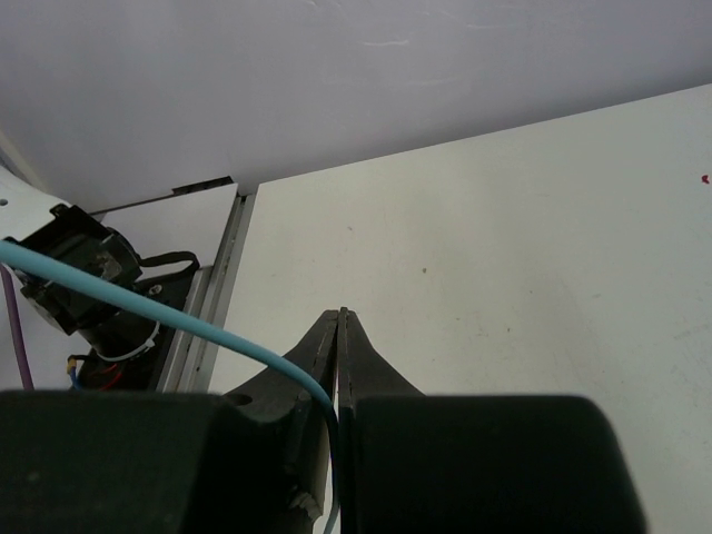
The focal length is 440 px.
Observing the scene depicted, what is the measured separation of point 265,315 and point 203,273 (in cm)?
12.7

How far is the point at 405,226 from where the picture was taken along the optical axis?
494 mm

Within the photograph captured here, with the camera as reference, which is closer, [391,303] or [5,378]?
[391,303]

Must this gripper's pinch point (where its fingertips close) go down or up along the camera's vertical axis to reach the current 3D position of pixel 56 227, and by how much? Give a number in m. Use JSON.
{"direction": "up", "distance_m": 0.054}

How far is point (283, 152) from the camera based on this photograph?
0.64 metres

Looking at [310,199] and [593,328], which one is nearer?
[593,328]

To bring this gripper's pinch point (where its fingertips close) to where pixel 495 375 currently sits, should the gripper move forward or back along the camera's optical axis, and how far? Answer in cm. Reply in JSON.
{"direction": "forward", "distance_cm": 18.4}

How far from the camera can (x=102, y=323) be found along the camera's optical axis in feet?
1.27

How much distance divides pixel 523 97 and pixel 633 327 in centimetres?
38.9

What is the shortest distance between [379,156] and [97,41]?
0.39 m

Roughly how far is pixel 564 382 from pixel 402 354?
4.93 inches

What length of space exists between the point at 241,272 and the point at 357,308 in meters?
0.16

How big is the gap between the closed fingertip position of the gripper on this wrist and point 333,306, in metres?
0.28

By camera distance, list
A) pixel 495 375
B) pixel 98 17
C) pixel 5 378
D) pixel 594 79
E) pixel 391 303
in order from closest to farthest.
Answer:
pixel 495 375 < pixel 391 303 < pixel 5 378 < pixel 98 17 < pixel 594 79

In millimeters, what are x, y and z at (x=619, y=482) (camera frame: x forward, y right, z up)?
(31, 19, -15)

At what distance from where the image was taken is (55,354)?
1.539 feet

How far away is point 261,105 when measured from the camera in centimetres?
59.5

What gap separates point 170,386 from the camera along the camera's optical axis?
403 millimetres

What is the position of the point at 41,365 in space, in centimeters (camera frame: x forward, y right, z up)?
(46.0, -33.6, -9.8)

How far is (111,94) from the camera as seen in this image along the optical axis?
0.58 meters

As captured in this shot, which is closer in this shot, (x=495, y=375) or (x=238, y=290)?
(x=495, y=375)

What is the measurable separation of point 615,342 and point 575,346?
0.097ft

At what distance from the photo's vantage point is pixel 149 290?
494 mm

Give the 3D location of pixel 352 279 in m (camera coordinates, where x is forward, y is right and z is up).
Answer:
(0.450, -0.004, -0.006)

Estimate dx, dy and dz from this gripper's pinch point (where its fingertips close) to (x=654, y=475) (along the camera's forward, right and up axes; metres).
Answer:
(0.111, 0.187, -0.106)

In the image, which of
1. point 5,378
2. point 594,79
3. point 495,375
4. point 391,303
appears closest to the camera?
point 495,375

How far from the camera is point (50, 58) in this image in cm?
54.4
